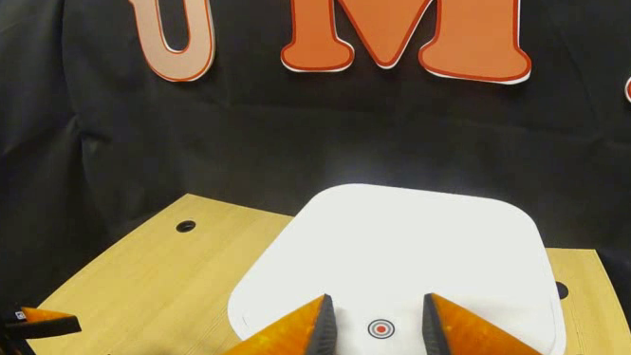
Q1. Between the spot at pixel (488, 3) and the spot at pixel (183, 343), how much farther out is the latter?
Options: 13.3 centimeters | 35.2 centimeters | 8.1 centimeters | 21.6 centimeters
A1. 13.3 centimeters

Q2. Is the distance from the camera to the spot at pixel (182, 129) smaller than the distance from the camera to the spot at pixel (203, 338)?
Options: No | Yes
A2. No

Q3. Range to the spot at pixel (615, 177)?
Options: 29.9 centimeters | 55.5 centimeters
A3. 29.9 centimeters

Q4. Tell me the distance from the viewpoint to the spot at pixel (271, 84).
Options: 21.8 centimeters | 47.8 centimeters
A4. 47.8 centimeters

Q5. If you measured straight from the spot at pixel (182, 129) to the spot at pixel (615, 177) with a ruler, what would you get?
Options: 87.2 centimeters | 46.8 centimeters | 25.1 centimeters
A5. 87.2 centimeters

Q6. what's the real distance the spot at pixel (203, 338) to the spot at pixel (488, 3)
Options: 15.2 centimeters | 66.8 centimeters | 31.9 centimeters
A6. 66.8 centimeters

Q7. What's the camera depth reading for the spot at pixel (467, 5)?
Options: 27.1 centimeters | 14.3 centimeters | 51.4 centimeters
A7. 27.1 centimeters

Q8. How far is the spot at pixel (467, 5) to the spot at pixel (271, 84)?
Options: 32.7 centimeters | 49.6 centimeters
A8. 32.7 centimeters

